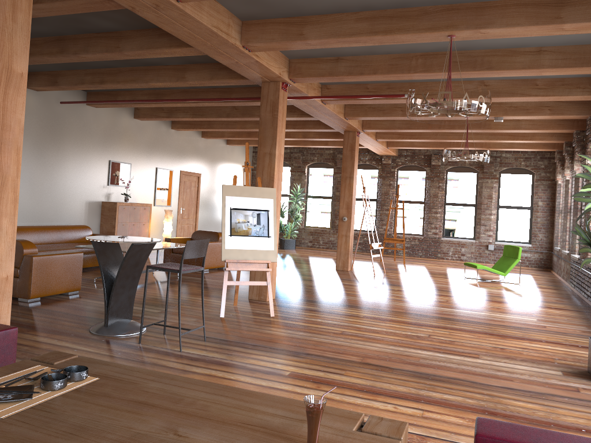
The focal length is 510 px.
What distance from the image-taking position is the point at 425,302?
7827mm

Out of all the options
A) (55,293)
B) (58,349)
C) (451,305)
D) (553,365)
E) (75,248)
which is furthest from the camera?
(75,248)

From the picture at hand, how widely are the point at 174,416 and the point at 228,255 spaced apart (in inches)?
169

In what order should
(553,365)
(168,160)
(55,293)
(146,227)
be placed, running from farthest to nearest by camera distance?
(168,160)
(146,227)
(55,293)
(553,365)

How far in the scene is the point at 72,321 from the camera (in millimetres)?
5354

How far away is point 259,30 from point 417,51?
2.08m

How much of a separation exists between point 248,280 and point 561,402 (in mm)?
5874

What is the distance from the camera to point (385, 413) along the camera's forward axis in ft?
11.2

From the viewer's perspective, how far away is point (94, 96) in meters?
10.2

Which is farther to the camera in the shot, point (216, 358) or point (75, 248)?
point (75, 248)

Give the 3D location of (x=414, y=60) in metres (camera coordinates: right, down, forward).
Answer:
(1.52, -1.75, 6.51)

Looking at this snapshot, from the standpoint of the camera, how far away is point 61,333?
4.89 m

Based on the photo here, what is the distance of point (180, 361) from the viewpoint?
13.9ft

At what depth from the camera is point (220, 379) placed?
3.88m

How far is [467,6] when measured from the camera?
4890 mm

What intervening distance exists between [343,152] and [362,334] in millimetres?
6331

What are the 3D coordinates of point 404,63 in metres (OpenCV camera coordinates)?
(1.39, -1.72, 6.55)

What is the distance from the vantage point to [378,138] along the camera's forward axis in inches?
495

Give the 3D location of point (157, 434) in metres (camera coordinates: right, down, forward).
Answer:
(-0.46, 0.79, 1.71)

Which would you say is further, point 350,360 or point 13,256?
point 350,360

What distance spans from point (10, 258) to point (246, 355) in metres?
2.13

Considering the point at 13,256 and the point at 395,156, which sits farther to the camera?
the point at 395,156

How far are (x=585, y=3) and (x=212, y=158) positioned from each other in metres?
11.6
